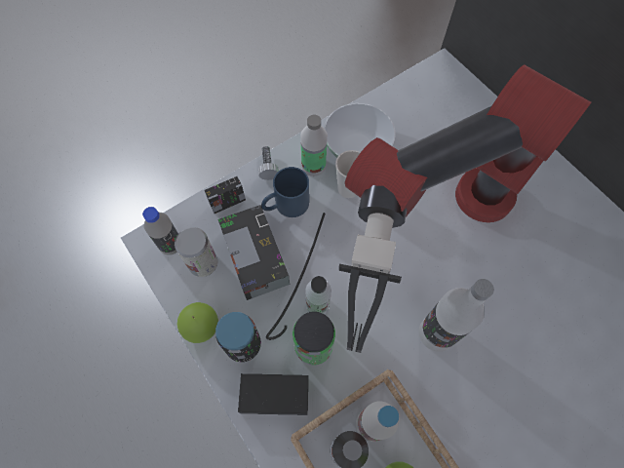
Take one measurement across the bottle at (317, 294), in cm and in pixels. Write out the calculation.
Physical size ≈ 4.7 cm
Endpoints: (306, 293), (330, 296)
Apparent size = sqrt((330 - 306)^2 + (296 - 293)^2) = 24 px
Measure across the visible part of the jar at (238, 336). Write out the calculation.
Physical size ≈ 7.1 cm
Endpoints: (220, 345), (256, 328)
Apparent size = sqrt((256 - 220)^2 + (345 - 328)^2) = 40 px
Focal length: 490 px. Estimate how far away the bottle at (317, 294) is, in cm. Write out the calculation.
Depth = focal length * physical size / apparent size = 490 * 4.7 / 24 = 96.0 cm
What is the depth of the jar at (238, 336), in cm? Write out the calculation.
Depth = focal length * physical size / apparent size = 490 * 7.1 / 40 = 87.0 cm
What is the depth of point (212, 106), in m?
2.098
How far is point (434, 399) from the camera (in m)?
0.961
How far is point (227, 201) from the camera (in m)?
1.106
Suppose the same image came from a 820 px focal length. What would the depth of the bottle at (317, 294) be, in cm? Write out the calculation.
Depth = focal length * physical size / apparent size = 820 * 4.7 / 24 = 160.6 cm
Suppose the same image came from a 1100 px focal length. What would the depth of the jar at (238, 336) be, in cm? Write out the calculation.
Depth = focal length * physical size / apparent size = 1100 * 7.1 / 40 = 195.2 cm
